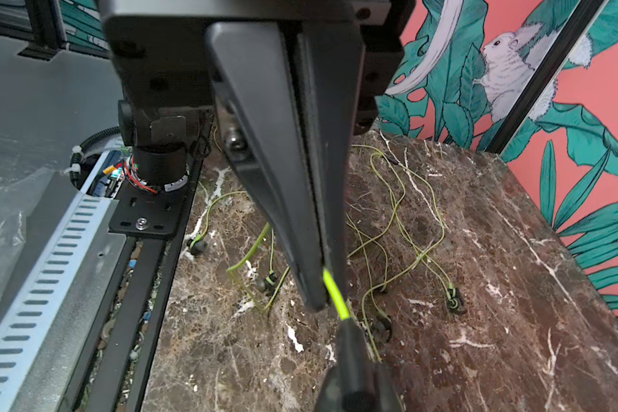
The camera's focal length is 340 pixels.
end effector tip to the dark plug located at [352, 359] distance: 17 mm
